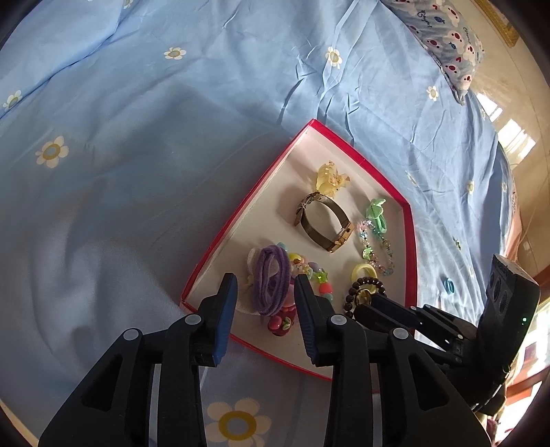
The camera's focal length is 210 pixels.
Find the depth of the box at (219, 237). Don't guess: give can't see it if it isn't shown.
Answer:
12.3cm
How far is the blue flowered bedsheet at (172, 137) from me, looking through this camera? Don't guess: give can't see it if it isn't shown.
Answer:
19.9cm
